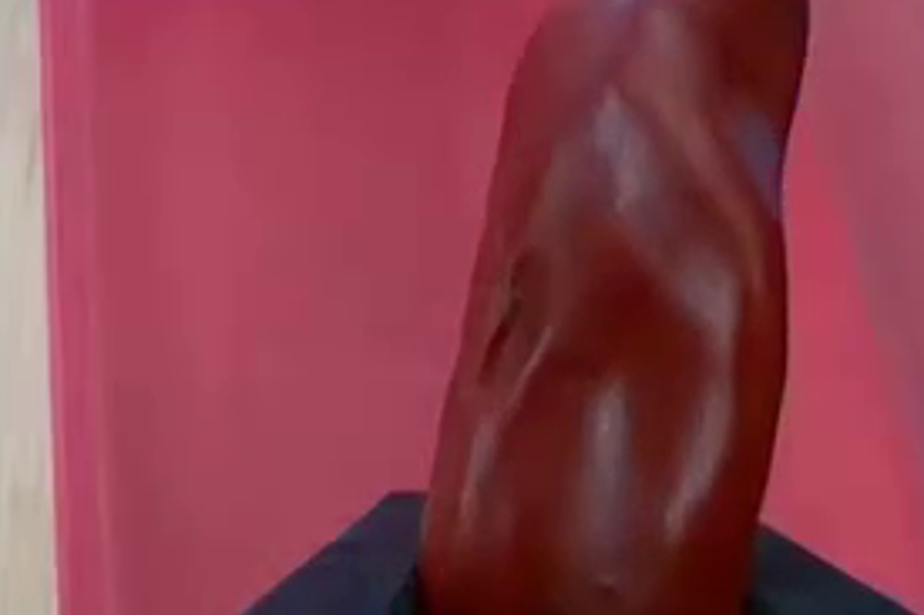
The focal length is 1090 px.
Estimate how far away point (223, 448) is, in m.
0.192
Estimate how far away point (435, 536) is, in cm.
8.5
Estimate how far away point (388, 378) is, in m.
0.208
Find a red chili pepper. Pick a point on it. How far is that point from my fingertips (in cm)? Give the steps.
Where the fingertips would meet: pixel (526, 540), depth ≈ 11.0 cm
Red chili pepper: pixel (613, 394), depth ≈ 8.0 cm
Ahead = object depth − fingertip depth = 8.0 − 11.0 = -3.0 cm
Right of the fingertips ≈ 0.4 cm
Down from the fingertips ≈ -1.6 cm
Total distance = √(ahead² + right² + down²) = √((-3.0)² + 0.4² + (-1.6)²) = 3.4 cm
